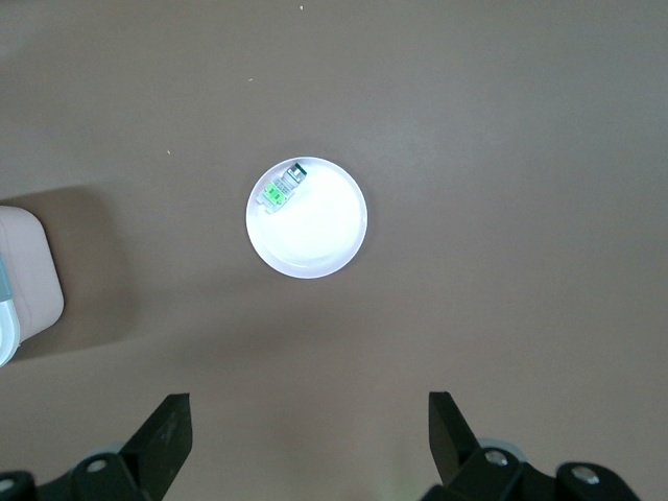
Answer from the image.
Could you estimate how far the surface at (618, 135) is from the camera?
613 mm.
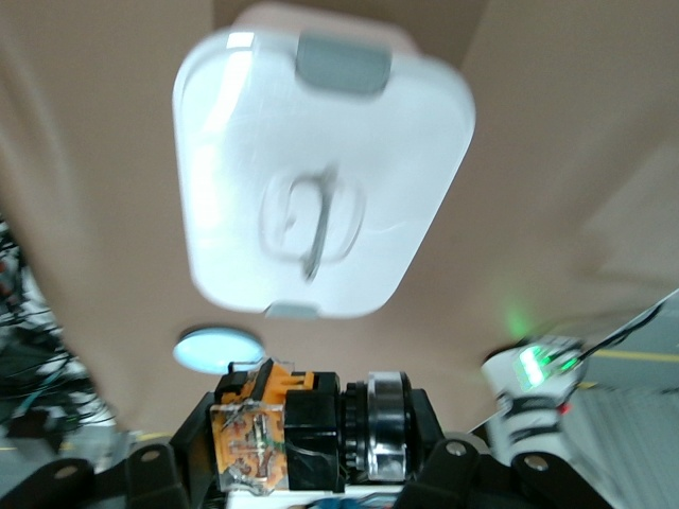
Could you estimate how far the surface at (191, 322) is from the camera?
818 mm.
